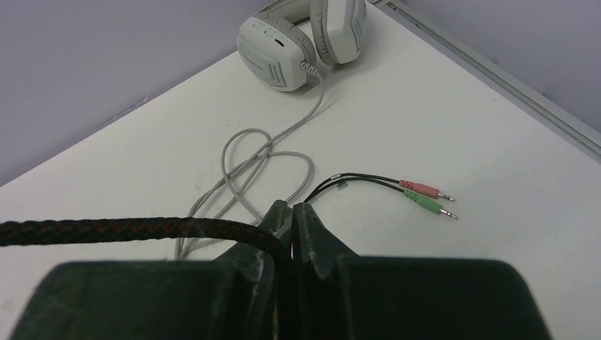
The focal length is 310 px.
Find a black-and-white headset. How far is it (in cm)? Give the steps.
Location: (274, 44)
Edges: (237, 45), (363, 45)
Size in the image = 363 - 237 = 126 px
Real size ≈ 15.6 cm
Distance from the camera = focal length × real size / size in the image = 310 × 15.6 / 126 = 38.4 cm
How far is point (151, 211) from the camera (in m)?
0.384
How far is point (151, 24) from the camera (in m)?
0.460
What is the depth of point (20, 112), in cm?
48.3
